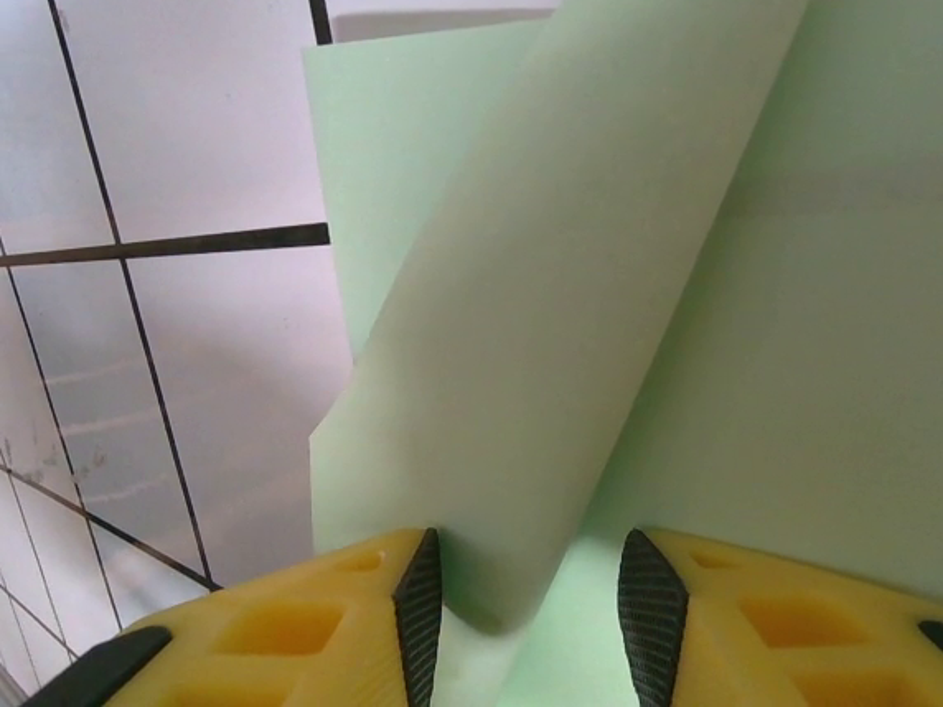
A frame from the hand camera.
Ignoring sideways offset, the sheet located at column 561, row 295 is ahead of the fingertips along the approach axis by 0.3 in.
